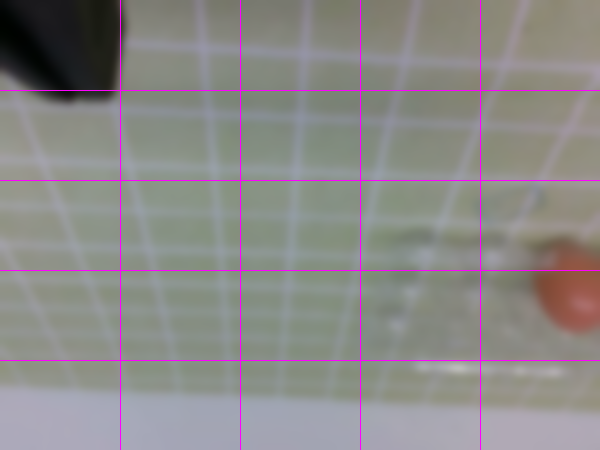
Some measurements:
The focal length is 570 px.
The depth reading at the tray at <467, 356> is 50.3 cm.
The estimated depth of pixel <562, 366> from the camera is 51.2 cm.
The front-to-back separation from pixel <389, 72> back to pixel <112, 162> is 4.9 cm.
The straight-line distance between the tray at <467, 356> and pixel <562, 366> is 8.8 cm.
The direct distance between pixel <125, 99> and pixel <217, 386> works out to 34.5 cm.
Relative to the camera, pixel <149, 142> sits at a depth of 32.2 cm.
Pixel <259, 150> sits 32.6 cm from the camera.
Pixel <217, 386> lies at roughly 55.8 cm from the camera.
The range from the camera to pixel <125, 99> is 30.0 cm.
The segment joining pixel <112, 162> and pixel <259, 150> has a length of 8.7 cm.
